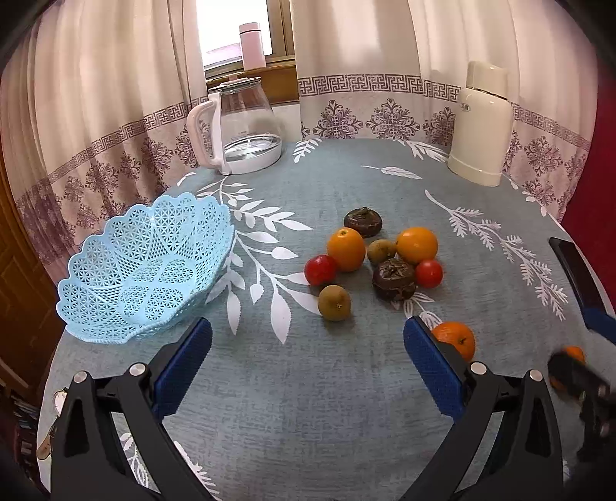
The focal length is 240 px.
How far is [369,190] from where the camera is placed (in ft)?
1.090

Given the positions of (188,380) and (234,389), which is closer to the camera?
(188,380)

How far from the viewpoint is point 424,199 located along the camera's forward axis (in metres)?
0.306

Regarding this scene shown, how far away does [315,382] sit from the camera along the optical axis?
0.476 feet

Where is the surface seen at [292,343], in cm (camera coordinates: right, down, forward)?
(-1.0, 6.9, 17.2)

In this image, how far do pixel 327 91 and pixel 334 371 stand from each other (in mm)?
599

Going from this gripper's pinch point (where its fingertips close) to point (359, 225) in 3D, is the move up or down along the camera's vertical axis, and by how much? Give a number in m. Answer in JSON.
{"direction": "up", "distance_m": 0.064}

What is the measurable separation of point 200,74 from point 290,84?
260mm

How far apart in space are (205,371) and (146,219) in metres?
0.218

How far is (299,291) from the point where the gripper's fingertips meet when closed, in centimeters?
8.1

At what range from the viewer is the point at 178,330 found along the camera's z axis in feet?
0.594

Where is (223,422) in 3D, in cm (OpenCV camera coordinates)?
(-5.6, 11.4, 12.2)

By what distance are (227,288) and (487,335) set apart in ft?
0.801

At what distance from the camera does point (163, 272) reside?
9.22 inches

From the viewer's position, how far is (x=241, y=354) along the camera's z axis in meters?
0.165

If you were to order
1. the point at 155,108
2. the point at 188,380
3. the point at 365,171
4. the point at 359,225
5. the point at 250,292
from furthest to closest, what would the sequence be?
the point at 155,108 > the point at 365,171 > the point at 359,225 > the point at 250,292 > the point at 188,380

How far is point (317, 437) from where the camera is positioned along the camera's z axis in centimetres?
11.4

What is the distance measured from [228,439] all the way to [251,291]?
0.133 meters

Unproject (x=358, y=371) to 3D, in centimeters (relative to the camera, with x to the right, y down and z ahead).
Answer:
(3.7, 8.3, 14.9)

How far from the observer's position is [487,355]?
13.6 cm

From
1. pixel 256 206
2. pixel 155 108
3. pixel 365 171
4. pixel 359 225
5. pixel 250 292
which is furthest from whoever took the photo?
pixel 155 108

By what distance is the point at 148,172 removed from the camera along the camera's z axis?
0.624 metres

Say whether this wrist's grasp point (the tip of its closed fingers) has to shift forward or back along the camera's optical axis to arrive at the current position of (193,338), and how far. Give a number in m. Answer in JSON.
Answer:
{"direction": "back", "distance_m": 0.042}

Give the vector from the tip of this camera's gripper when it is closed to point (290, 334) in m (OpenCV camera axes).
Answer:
(-0.011, 0.029, 0.047)

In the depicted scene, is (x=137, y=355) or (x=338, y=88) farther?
(x=338, y=88)

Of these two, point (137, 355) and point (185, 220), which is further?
point (185, 220)

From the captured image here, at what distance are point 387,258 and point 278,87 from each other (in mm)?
573
